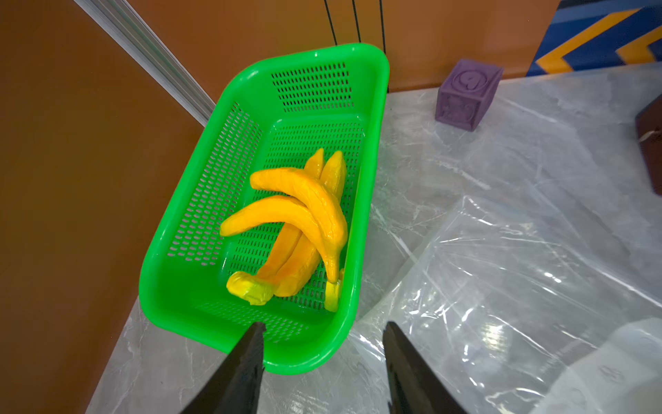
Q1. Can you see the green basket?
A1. Yes

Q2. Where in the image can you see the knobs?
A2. I can't spot any knobs.

